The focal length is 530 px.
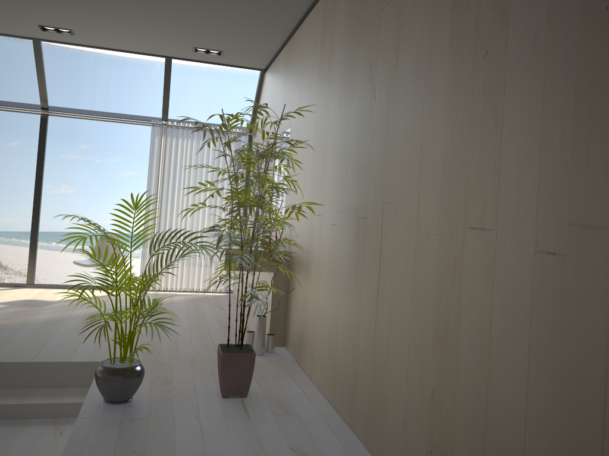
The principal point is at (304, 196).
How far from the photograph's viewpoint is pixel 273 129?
5.47 metres

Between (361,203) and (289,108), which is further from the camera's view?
(289,108)

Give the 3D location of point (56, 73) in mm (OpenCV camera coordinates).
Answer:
(-7308, -3639, 15532)

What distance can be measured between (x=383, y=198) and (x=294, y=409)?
4.32ft

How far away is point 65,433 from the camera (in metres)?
3.03

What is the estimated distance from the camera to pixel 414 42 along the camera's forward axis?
233 cm

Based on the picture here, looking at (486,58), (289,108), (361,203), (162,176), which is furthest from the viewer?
(162,176)

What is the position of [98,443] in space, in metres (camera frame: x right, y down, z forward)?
(-0.92, 1.11, 2.36)

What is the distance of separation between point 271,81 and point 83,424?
4.07m

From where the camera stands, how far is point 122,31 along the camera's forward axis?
16.9 feet

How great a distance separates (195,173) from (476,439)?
534 centimetres

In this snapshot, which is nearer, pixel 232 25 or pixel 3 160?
pixel 232 25

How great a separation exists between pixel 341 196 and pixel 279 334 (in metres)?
1.62

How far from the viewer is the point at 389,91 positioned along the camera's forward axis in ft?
8.38

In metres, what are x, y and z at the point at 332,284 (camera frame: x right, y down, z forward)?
(0.17, 0.53, 3.20)

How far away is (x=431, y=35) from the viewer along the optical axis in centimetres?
217

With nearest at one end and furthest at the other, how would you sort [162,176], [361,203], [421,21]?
[421,21]
[361,203]
[162,176]

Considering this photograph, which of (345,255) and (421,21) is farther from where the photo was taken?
(345,255)

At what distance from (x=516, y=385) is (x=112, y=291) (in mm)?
2058

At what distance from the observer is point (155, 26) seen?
16.3 feet

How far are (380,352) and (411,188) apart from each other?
2.59 ft

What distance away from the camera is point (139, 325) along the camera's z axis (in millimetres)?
2855

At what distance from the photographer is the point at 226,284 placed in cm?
665
